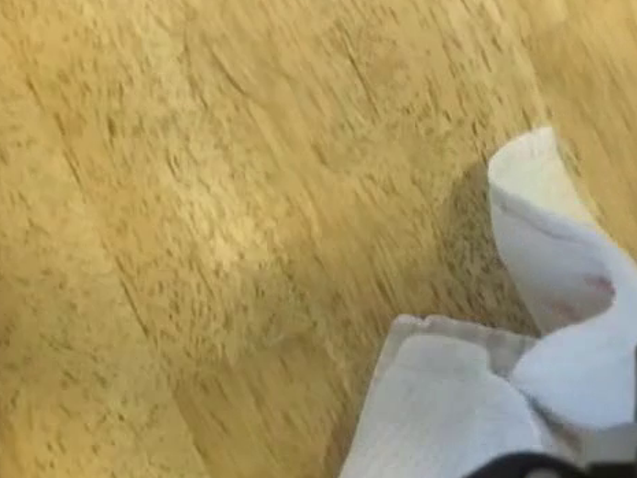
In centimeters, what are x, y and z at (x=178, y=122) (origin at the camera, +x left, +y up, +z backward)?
(5.7, 4.9, -44.8)

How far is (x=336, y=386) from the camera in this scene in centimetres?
42.0

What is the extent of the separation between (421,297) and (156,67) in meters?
0.15

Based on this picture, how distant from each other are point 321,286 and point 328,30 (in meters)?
0.11

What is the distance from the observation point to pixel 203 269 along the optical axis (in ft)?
1.44

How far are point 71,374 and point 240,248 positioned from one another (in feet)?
0.29

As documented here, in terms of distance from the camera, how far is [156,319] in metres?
0.44

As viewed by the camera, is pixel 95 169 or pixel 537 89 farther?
pixel 95 169

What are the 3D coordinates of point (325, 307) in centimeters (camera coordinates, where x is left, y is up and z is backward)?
(-0.4, -2.9, -42.5)

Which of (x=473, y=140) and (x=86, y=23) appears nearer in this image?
(x=473, y=140)

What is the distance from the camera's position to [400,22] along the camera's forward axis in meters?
0.43

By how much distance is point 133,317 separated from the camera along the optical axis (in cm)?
44.2

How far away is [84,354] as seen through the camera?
1.457 feet

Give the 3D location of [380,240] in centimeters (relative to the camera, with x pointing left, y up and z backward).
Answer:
(-2.6, -0.1, -42.3)

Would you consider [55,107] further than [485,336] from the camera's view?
Yes

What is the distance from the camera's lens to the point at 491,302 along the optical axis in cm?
40.9

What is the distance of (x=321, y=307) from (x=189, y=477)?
0.289ft

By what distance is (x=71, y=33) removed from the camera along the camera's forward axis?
0.46 m

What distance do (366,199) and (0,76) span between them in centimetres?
16.6

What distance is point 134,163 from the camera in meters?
0.45

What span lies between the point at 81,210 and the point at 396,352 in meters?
0.15
